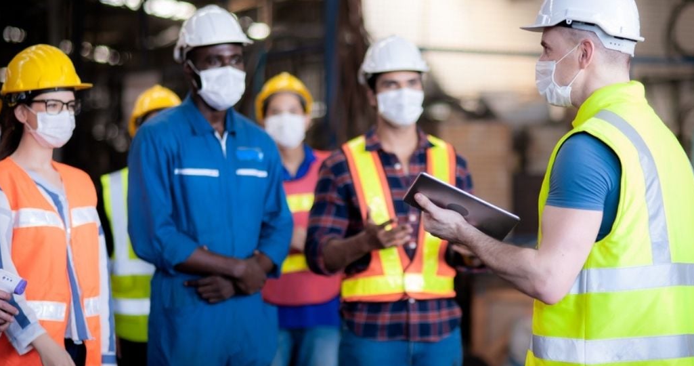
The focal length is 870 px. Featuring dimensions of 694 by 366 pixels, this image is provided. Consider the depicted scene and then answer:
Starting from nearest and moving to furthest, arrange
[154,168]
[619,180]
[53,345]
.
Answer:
[619,180] < [53,345] < [154,168]

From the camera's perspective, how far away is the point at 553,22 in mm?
2658

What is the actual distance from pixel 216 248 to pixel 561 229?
1.68 meters

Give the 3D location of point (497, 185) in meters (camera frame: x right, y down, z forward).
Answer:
(1.32, 0.02, 7.55)

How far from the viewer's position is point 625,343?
8.06ft

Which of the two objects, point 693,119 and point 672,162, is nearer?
point 672,162

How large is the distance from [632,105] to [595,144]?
23cm

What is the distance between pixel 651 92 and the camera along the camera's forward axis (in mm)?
9584

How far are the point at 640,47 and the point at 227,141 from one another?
7.26m

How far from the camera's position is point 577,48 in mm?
2647

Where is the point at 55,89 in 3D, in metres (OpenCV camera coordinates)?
(-1.08, -0.35, 3.22)

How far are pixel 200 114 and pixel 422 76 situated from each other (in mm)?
1259

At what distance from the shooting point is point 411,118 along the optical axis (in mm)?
3977

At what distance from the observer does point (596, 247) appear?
2.45 meters

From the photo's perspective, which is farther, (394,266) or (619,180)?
(394,266)

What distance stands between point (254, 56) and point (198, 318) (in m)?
6.03

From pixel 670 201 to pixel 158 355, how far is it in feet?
6.93

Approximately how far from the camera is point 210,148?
3.71m

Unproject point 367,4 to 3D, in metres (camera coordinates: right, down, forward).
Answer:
(0.17, -1.51, 7.34)

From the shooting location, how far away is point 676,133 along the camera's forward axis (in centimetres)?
869

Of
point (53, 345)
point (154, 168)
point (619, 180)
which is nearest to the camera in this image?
point (619, 180)

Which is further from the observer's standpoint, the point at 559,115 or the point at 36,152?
the point at 559,115

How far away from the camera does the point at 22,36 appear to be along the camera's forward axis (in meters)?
15.3
